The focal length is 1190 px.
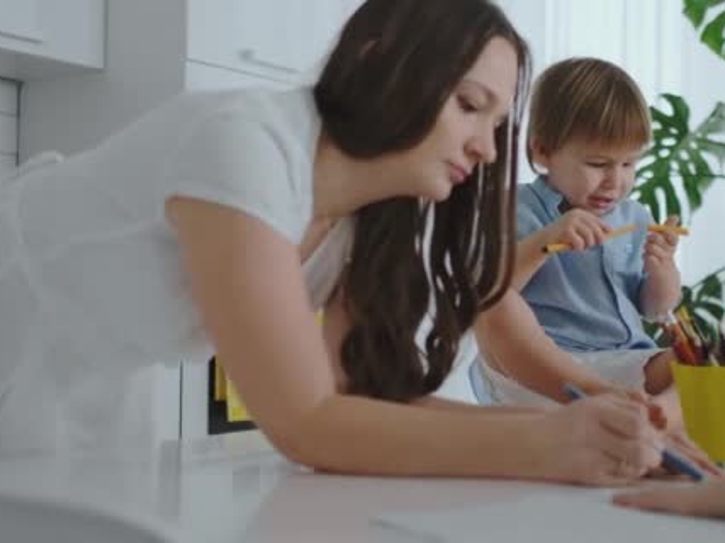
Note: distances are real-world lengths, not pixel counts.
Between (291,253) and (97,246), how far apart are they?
21cm

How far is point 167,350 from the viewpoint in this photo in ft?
3.55

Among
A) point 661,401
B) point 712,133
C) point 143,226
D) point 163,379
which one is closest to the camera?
point 143,226

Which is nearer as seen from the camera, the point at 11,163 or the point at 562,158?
the point at 562,158

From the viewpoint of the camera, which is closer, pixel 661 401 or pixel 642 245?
pixel 661 401

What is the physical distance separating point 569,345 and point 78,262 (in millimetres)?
681

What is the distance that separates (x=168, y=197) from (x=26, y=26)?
1.89m

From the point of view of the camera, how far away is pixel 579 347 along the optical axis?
150cm

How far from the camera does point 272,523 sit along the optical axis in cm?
65

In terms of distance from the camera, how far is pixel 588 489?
80cm

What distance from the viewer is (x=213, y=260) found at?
36.6 inches

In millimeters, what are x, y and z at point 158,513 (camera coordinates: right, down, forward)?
(-115, 136, 674)

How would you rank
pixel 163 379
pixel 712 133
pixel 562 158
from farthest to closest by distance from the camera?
pixel 712 133, pixel 163 379, pixel 562 158

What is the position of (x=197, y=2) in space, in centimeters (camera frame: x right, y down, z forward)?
(-39, -63, 281)

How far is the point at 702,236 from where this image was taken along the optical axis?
139 inches

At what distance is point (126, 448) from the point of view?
0.99 meters

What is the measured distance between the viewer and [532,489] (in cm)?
80

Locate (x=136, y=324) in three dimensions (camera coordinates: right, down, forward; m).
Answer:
(-0.20, 0.05, 1.07)

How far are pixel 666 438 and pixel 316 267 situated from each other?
1.49ft

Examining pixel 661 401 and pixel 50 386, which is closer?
pixel 50 386

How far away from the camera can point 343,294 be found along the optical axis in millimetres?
1264

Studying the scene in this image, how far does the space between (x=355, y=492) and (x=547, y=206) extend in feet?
2.91

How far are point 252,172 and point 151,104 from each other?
1.93 m
